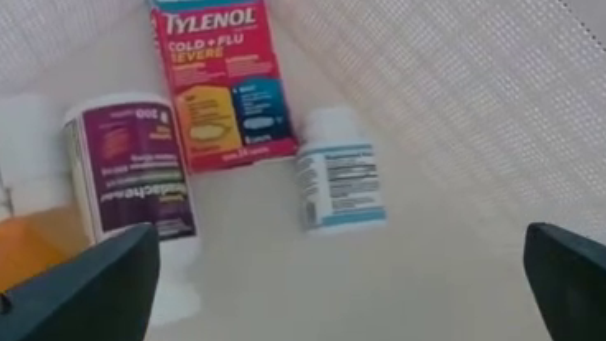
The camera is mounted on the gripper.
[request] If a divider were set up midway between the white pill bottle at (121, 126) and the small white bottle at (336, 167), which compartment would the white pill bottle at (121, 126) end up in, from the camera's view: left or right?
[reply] left
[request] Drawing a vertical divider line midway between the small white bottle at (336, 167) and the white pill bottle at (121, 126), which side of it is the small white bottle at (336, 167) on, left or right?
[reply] right
